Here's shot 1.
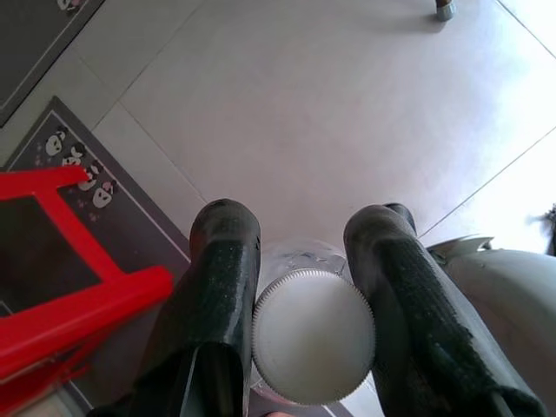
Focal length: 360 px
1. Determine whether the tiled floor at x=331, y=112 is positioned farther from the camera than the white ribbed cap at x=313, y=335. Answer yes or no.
Yes
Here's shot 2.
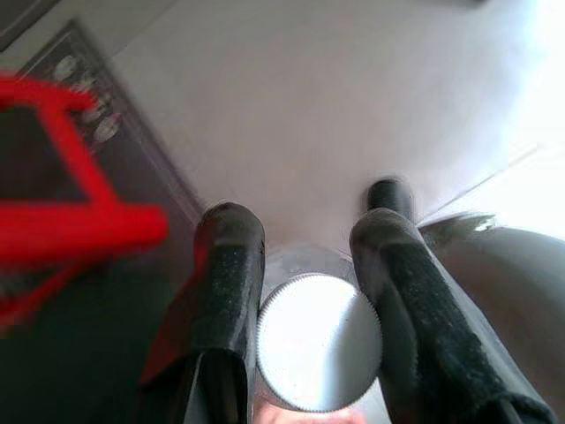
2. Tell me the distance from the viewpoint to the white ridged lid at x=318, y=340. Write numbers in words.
Seven centimetres
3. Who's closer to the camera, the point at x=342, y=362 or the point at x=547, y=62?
The point at x=342, y=362
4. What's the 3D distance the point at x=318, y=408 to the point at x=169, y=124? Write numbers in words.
Sixty-nine centimetres
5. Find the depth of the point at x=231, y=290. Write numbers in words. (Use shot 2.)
Six centimetres
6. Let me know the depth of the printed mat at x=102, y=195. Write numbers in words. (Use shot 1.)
Seventy-three centimetres
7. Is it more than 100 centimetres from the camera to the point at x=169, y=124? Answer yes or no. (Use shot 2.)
No
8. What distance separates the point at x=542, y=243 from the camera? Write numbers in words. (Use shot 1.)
Sixty centimetres
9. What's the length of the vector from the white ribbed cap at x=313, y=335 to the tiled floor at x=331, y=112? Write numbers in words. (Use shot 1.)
Sixty centimetres
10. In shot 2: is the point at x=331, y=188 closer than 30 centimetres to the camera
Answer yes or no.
No
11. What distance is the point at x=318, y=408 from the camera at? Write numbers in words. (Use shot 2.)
Seven centimetres
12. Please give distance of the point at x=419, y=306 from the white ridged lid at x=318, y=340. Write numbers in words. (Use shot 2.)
Two centimetres
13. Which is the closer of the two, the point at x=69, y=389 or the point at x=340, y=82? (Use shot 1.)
The point at x=340, y=82
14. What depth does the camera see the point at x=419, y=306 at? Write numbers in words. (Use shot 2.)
Six centimetres
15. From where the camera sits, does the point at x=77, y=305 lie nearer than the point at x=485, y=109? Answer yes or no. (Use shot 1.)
Yes
